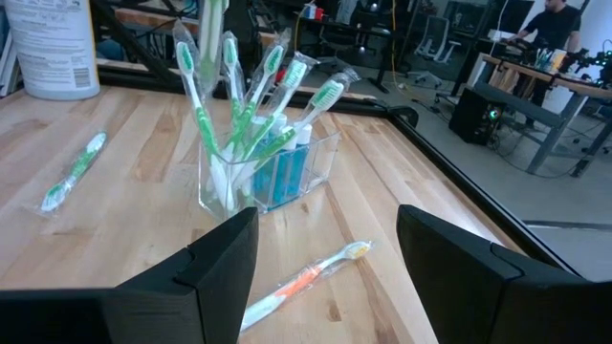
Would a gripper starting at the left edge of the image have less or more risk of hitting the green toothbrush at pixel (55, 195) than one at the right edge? more
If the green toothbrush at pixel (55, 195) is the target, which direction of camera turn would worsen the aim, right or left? right
